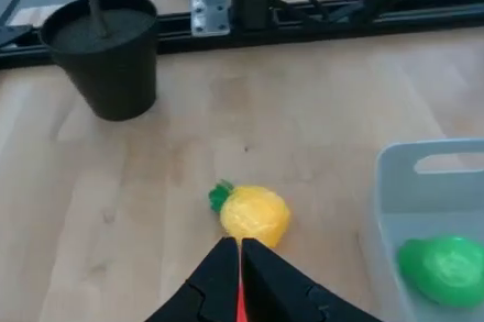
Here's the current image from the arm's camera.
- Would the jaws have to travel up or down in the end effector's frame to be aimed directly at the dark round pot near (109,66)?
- In the gripper's own frame, the vertical direction toward the dark round pot near (109,66) is up.
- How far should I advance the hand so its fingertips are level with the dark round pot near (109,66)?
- The dark round pot near (109,66) is 270 millimetres ahead.
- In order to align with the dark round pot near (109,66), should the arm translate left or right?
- The dark round pot near (109,66)? left.
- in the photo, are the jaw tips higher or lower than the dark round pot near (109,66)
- The jaw tips are lower in the photo.
